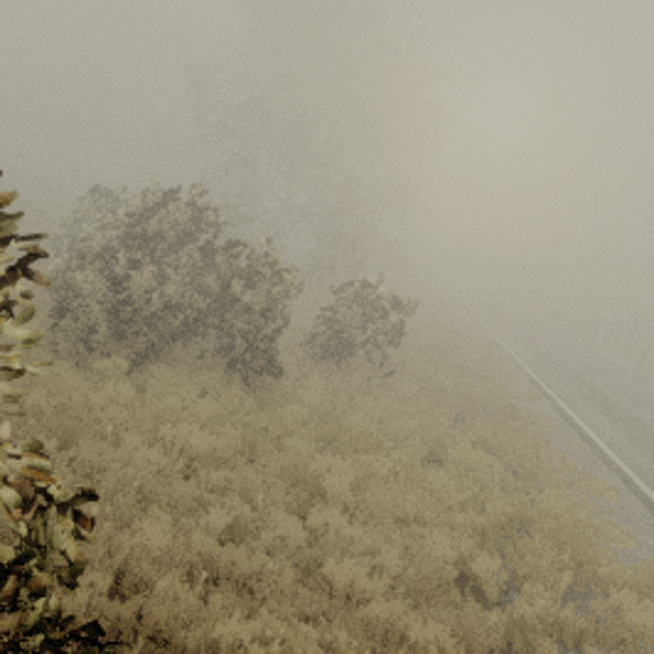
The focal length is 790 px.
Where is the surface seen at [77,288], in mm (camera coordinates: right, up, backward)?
(-4560, 737, -13874)

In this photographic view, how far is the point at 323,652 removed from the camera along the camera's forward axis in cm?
730

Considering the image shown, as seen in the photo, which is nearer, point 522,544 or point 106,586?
point 106,586

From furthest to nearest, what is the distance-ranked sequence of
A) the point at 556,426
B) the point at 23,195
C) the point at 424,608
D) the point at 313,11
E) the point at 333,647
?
1. the point at 23,195
2. the point at 313,11
3. the point at 556,426
4. the point at 424,608
5. the point at 333,647

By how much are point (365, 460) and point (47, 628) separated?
7.76 m

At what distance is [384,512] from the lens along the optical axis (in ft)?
34.6

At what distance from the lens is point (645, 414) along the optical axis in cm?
2552

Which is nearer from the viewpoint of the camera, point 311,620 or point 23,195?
point 311,620

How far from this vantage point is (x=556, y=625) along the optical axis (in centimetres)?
916

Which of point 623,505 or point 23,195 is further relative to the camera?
point 23,195

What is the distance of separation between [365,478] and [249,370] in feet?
17.5

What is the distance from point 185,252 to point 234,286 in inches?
77.4

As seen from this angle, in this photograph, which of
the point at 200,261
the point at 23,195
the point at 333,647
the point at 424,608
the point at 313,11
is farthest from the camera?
the point at 23,195

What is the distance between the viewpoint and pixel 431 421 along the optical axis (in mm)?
15366

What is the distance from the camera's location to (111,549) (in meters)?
7.75

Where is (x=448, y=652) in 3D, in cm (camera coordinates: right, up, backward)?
(99, -273, -746)

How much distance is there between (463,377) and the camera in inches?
839

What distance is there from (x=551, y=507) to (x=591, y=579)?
59.8 inches

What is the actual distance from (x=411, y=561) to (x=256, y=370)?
630 cm
